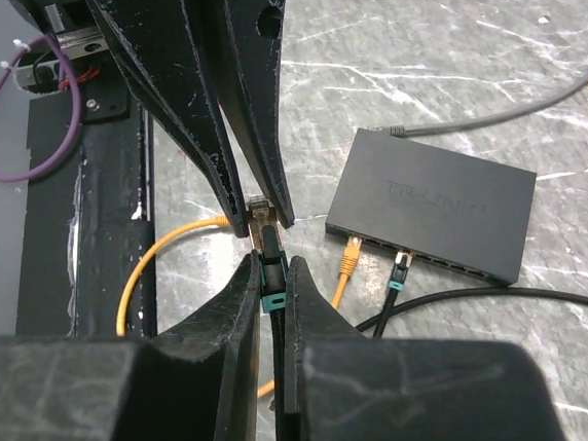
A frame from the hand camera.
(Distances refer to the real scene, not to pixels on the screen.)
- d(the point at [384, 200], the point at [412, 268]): 64 mm
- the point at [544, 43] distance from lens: 420 mm
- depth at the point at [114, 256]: 376 mm
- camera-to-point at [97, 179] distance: 407 mm
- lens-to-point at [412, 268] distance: 351 mm
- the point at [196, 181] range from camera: 399 mm
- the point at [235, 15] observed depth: 103 mm
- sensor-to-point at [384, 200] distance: 348 mm
